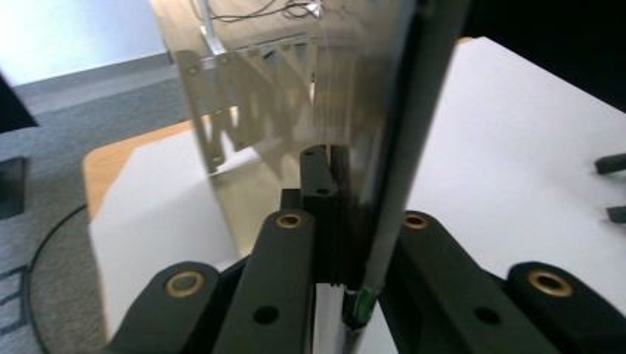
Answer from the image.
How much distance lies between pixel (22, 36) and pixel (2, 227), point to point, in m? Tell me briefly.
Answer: The direct distance between pixel (22, 36) and pixel (2, 227) works out to 0.809 m.
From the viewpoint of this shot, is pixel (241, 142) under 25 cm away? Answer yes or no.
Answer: No.
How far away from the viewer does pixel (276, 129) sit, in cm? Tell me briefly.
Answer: Pixel (276, 129) has a depth from the camera of 37.1 cm.
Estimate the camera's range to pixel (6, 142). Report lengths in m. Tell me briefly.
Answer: The estimated depth of pixel (6, 142) from the camera is 1.350 m.
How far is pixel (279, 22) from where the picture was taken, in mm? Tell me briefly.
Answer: The estimated depth of pixel (279, 22) from the camera is 2131 mm.
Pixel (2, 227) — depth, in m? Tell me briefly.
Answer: Pixel (2, 227) appears at a camera distance of 1.097 m.
